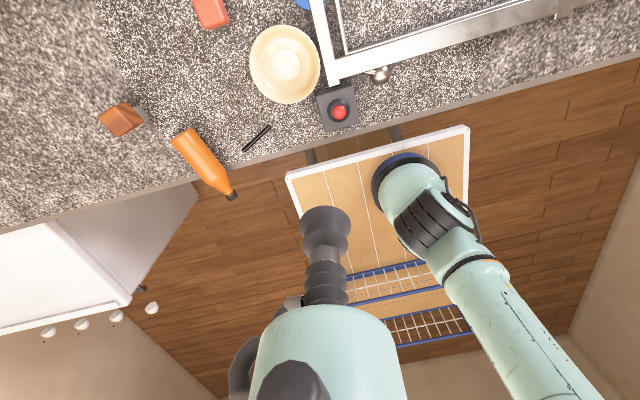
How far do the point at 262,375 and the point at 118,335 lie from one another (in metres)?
3.06

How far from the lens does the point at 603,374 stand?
100.69 inches

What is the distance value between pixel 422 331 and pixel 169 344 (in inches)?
103.85

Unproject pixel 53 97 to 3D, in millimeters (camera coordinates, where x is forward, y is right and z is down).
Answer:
(607, -623, -240)

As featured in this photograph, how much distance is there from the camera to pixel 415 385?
2893 mm

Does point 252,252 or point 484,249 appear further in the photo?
point 252,252

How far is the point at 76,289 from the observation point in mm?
979

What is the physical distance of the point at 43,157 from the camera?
0.68 metres

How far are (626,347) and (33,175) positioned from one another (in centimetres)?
398.4

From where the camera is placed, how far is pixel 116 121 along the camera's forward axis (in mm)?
550

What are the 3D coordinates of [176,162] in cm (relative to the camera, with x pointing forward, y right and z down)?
(70.4, -38.9, -10.2)

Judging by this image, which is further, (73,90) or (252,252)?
(252,252)

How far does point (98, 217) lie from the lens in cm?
102.0

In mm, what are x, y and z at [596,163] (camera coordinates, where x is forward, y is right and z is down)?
(1795, 1912, -252)

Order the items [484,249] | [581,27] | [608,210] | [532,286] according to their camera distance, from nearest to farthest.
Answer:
[484,249]
[581,27]
[608,210]
[532,286]

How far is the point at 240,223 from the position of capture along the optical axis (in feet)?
6.29

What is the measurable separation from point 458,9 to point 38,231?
1.33 meters

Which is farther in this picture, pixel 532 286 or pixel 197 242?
pixel 532 286

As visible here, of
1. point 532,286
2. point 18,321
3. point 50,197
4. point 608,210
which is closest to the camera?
point 50,197

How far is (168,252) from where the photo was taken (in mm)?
2030

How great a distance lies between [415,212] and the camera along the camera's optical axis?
0.50 meters

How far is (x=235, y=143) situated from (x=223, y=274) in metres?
1.79

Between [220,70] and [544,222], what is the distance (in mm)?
2520
